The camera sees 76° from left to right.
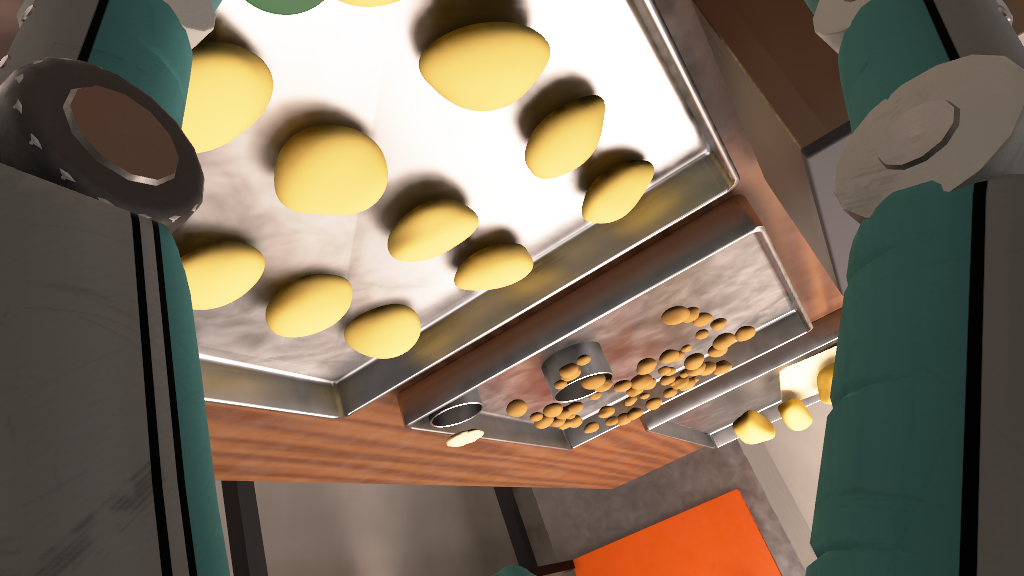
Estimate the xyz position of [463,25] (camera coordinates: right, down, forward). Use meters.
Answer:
(-0.033, -0.178, 0.445)

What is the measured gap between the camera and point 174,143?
0.066m

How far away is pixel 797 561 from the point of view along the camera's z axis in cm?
232.8

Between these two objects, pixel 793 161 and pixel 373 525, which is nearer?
pixel 793 161

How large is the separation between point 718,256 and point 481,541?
2.784m

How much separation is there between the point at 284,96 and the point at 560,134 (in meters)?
0.209

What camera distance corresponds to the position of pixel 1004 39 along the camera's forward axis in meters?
0.064

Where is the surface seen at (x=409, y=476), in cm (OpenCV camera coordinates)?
(-21.5, 39.5, 137.4)

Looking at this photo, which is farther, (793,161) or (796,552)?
(796,552)

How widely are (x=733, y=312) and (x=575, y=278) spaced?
542 mm

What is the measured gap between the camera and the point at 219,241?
1.795ft

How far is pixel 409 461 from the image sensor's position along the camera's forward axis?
4.208ft

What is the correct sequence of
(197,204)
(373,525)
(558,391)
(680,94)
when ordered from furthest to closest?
(373,525) > (558,391) > (680,94) > (197,204)

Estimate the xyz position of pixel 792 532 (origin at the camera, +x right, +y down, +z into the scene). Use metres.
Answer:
(1.070, 0.933, 2.498)

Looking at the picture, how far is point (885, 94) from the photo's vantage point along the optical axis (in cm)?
6.6

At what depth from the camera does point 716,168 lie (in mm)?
674

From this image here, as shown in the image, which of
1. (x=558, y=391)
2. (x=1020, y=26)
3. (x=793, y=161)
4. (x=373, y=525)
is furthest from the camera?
(x=373, y=525)

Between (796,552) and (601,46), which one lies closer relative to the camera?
(601,46)

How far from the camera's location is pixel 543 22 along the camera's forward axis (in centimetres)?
46.6

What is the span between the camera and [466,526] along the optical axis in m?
3.284

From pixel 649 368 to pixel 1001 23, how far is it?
3.275 feet

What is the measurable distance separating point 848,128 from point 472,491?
3352mm

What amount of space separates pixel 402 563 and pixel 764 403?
165.6cm
